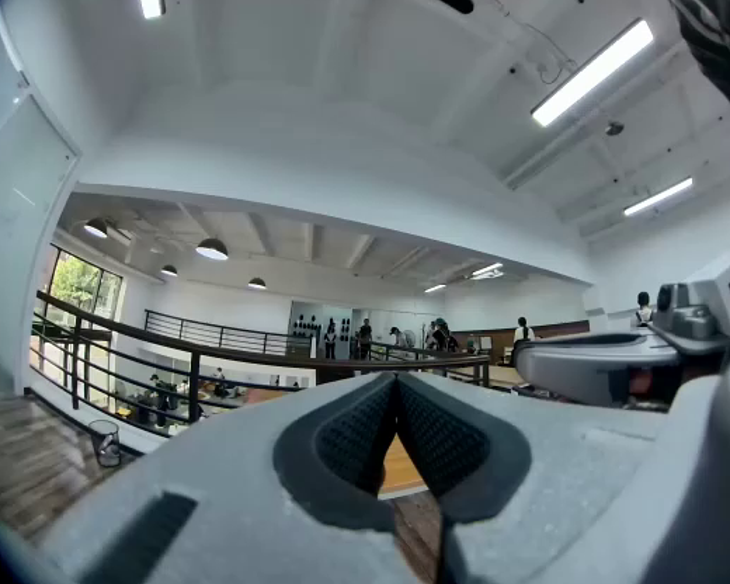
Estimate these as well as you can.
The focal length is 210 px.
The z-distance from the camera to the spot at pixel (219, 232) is 17.7 feet.
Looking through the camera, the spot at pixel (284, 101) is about 6.1 feet away.
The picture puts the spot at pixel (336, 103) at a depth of 6.6 feet.
